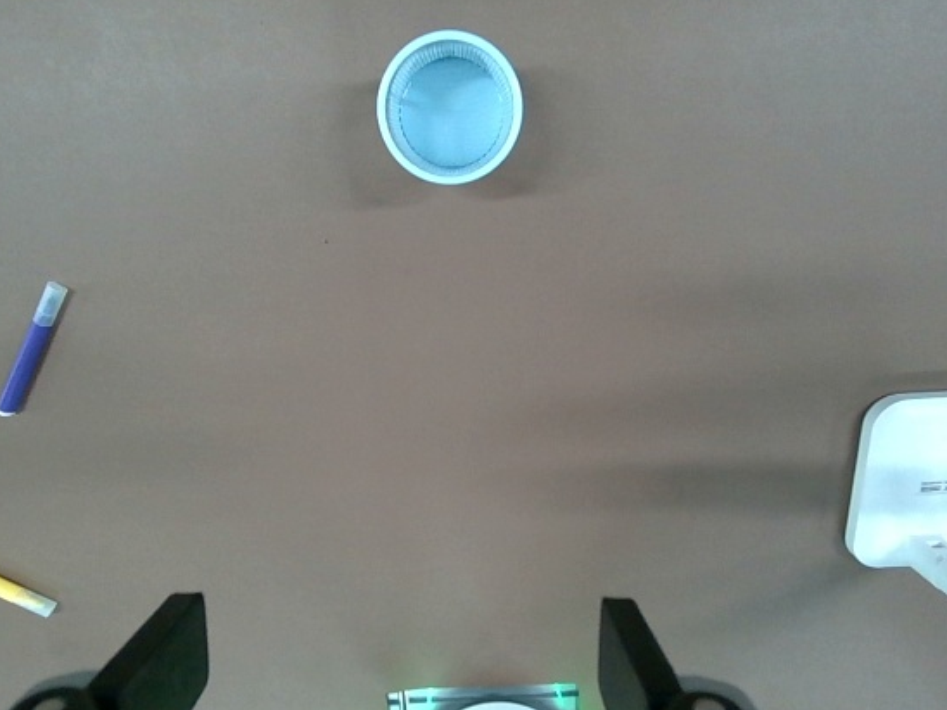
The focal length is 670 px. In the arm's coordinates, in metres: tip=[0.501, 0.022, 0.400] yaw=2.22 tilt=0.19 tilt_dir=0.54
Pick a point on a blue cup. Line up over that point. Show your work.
Blue cup: at (451, 106)
Where the gripper would land: (446, 296)
Offset right in the picture: about 0.007 m
Offset up in the picture: about 0.147 m
Picture right, in the arm's axes = (cos(yaw), sin(yaw)) = (cos(2.22), sin(2.22)) = (-0.605, 0.797)
Picture up, in the arm's axes = (-sin(yaw), cos(yaw)) = (-0.797, -0.605)
Move = offset right * picture right + offset up * picture up = 0.007 * (-0.605, 0.797) + 0.147 * (-0.797, -0.605) = (-0.121, -0.083) m
Goal = tip + move = (0.501, 0.022) + (-0.121, -0.083) = (0.380, -0.061) m
Distance to move = sqrt((-0.121)^2 + (-0.083)^2) = 0.147 m
Lined up before the move (within 0.02 m)? 0.147 >= 0.02, so no
